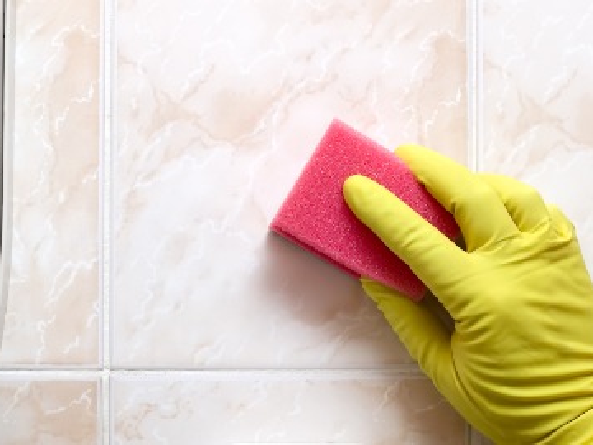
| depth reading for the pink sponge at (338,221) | 26.1 inches |
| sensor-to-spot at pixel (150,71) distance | 27.0 inches |
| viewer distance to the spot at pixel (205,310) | 27.1 inches |
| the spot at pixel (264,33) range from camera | 27.1 inches |
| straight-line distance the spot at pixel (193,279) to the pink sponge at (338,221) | 3.3 inches |
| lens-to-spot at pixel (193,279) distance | 27.1 inches |
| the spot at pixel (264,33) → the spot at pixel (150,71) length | 2.4 inches |
